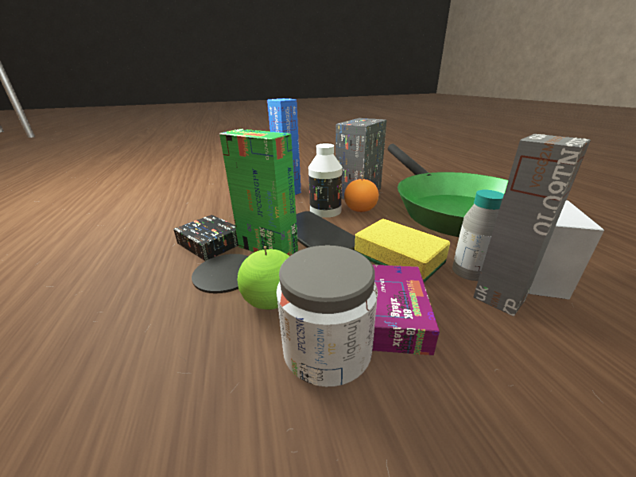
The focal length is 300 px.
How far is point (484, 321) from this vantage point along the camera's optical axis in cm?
31.1

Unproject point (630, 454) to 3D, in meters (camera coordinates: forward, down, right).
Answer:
(0.202, 0.147, 0.212)

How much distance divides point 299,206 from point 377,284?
0.318 m

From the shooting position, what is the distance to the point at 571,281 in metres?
0.328

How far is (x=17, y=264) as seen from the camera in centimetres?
42.7

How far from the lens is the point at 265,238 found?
0.415 meters

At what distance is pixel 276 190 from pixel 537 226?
10.82 inches

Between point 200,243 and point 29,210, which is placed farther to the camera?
point 29,210

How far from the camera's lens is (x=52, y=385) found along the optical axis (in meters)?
0.256

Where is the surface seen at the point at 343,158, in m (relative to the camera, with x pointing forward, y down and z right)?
(0.587, -0.158, 0.050)

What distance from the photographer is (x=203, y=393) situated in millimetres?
246

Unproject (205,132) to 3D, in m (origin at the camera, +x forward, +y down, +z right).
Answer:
(1.441, -0.516, -0.547)

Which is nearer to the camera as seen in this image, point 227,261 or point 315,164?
point 227,261

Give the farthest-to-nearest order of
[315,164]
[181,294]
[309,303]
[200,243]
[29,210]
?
[29,210] → [315,164] → [200,243] → [181,294] → [309,303]

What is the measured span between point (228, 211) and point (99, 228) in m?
0.222

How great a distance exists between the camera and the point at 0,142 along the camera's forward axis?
130.2 cm

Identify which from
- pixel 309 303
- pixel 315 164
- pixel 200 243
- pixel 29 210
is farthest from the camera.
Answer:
pixel 29 210

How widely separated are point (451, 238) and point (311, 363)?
336mm

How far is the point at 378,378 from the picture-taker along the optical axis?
0.256 metres

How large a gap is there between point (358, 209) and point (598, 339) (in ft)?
1.177

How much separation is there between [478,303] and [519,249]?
8.0 centimetres

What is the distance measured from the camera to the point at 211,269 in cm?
39.8
